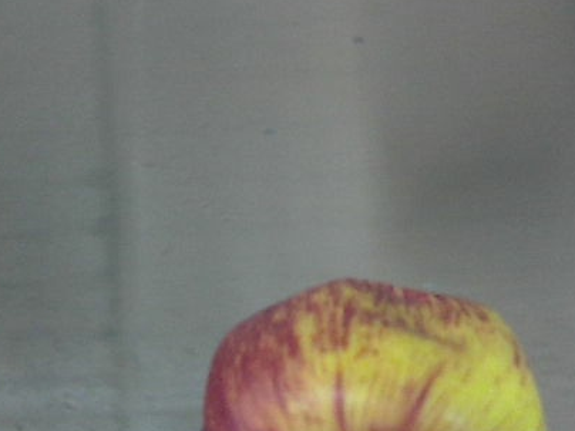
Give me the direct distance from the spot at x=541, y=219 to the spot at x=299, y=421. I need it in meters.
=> 0.166 meters
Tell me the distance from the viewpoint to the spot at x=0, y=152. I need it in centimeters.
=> 25.0 centimeters
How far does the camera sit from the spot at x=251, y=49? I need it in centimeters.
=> 24.1 centimeters
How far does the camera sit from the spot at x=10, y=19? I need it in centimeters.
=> 24.4 centimeters
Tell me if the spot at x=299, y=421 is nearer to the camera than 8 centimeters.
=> no
